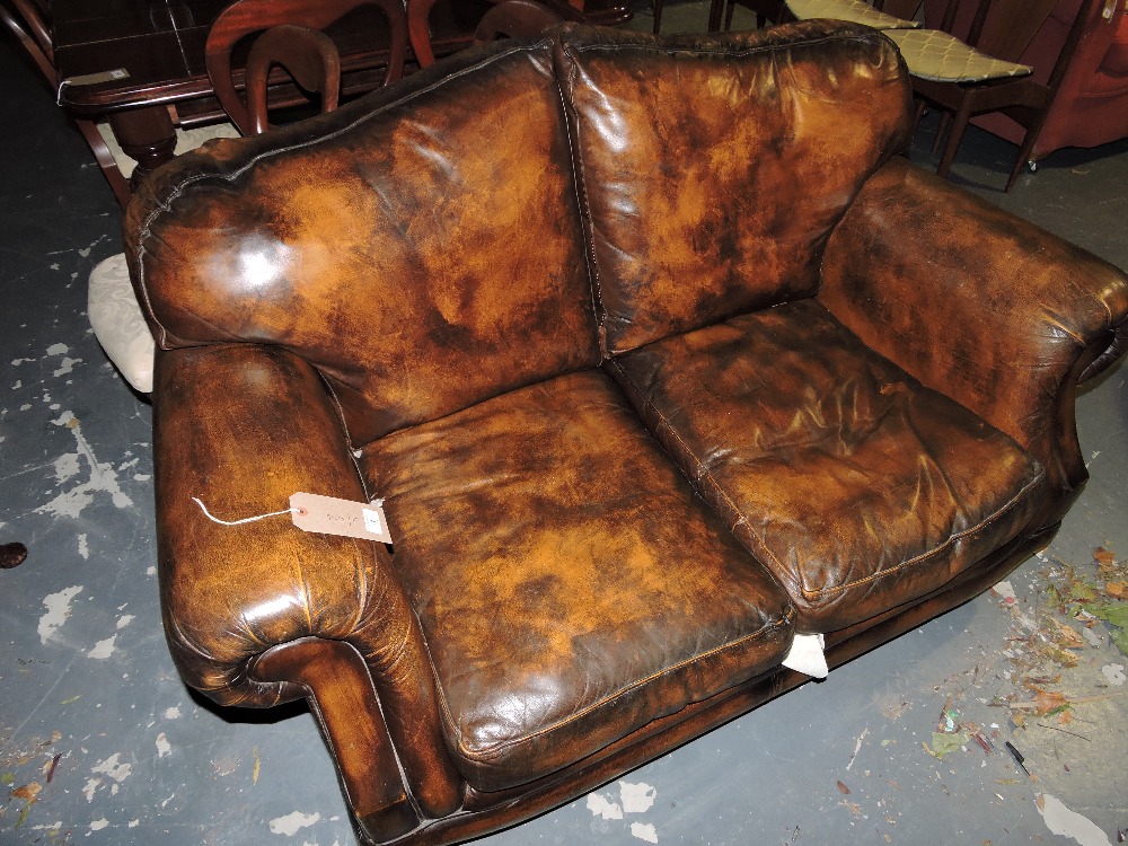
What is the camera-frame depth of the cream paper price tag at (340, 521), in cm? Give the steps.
Edges: (288, 510), (387, 525)
True span across the view: about 13.2 cm
Span in the image = sqrt((387 - 288)^2 + (525 - 510)^2) = 100 px
Focal length: about 770 px
Depth = focal length * true span / span in the image = 770 * 13.2 / 100 = 101.6 cm
